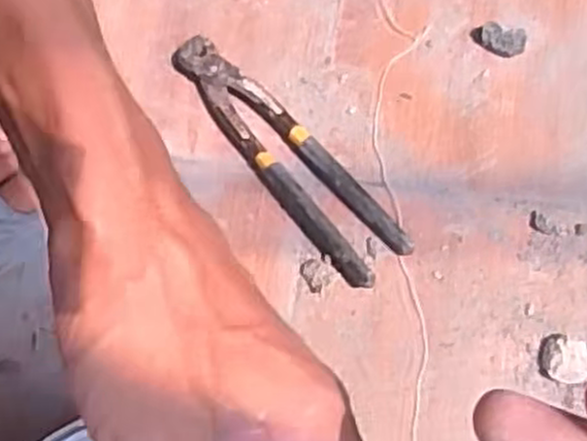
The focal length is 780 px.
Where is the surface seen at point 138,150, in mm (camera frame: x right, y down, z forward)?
(-43, -20, 219)

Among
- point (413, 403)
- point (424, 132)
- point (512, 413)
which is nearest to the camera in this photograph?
point (512, 413)

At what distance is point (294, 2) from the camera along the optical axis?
0.608 meters

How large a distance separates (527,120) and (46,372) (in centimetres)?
38.9

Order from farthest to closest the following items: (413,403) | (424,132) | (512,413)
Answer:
1. (424,132)
2. (413,403)
3. (512,413)

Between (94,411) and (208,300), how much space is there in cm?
4.2

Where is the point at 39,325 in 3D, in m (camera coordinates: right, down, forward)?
(-0.176, 0.073, 0.547)

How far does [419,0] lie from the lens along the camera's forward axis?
0.601m

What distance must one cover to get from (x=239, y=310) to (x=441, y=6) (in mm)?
438

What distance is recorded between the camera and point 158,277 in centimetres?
21.4

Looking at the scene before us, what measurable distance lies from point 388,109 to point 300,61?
0.255 ft

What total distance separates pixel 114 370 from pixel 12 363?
1.199ft

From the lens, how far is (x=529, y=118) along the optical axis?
575 millimetres

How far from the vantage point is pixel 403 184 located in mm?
566

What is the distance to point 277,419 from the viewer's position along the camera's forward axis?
0.226 m

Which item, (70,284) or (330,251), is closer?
(70,284)

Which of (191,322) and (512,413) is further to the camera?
(191,322)

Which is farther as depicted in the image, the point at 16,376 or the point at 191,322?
the point at 16,376

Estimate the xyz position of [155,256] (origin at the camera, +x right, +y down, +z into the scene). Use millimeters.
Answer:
(-38, 10, 216)

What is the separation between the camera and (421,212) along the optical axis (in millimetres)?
559

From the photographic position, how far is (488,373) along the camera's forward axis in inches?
20.50

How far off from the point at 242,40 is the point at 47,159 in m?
0.397

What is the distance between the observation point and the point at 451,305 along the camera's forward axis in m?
0.538
